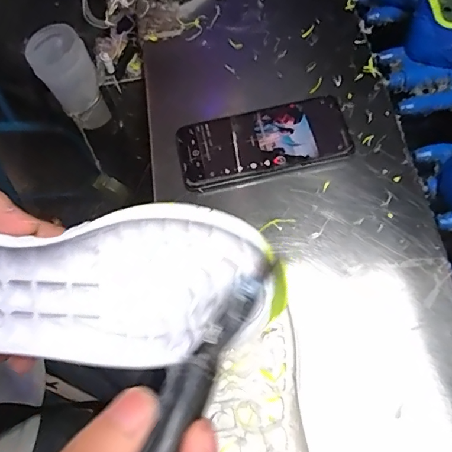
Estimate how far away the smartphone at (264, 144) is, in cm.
42.5
